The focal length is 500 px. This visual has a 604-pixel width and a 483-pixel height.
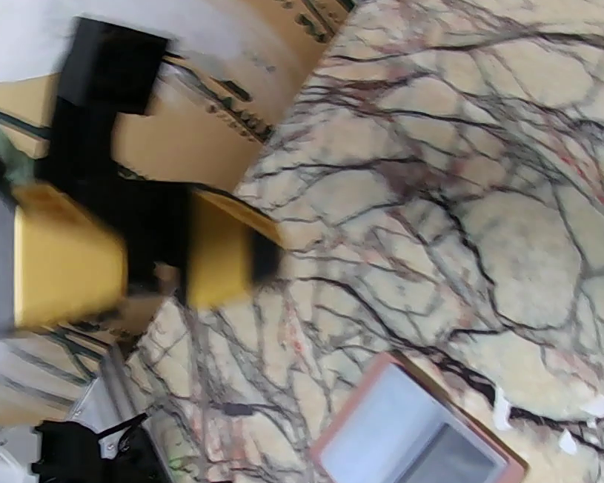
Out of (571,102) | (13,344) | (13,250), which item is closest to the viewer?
(13,250)

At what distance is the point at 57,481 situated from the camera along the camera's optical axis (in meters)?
0.386

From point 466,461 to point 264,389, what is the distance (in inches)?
9.16

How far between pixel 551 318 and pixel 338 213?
26.6 cm

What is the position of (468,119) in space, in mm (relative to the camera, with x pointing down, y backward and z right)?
(-119, -450, 165)

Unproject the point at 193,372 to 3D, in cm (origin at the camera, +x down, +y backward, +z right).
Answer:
(15.4, -56.1, -12.5)

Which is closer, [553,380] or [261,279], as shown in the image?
[261,279]

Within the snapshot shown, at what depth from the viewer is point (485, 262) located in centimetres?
36.9

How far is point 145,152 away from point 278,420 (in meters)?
0.438

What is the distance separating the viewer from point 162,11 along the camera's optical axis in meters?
0.641

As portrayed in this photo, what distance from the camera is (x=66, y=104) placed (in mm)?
203

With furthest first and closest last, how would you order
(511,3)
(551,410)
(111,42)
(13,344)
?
(13,344) > (511,3) > (551,410) > (111,42)

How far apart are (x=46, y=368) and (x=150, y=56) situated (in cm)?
70.0

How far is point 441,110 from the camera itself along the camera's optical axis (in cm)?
48.2

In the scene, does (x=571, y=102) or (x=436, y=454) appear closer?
(x=436, y=454)

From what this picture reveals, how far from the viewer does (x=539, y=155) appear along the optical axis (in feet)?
1.224

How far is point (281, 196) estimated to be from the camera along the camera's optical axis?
2.007ft

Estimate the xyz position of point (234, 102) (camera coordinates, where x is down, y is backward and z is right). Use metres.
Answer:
(-0.213, -0.738, -0.097)

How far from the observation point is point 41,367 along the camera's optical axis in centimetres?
72.8

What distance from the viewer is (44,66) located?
1.892 ft

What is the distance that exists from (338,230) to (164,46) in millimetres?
324

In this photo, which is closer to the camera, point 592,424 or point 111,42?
point 111,42

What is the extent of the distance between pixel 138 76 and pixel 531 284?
0.947ft
